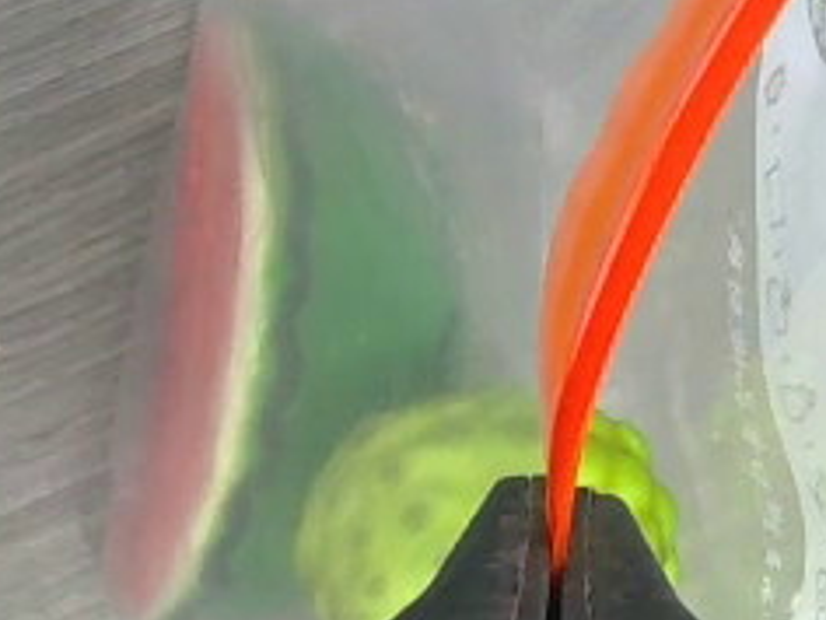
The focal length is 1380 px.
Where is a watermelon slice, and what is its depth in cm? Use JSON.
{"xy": [306, 320], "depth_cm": 36.0}
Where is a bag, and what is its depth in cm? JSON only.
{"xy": [554, 103], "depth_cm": 37.1}
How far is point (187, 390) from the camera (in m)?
0.355
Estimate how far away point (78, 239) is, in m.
0.345
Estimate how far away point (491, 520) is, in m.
0.130
